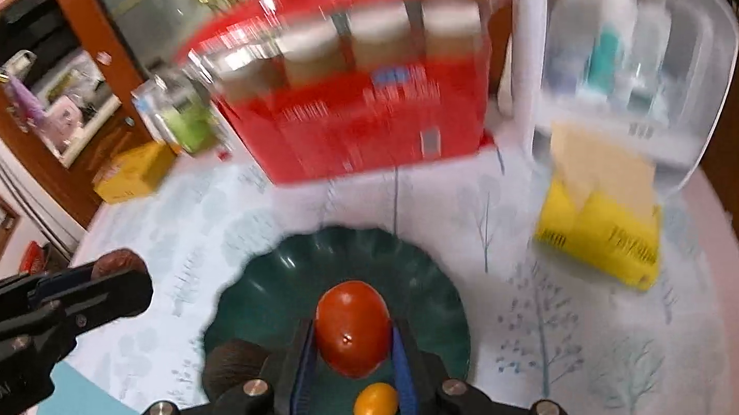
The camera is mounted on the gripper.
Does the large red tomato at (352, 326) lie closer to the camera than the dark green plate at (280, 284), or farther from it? closer
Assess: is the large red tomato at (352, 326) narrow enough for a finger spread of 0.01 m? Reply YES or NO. NO
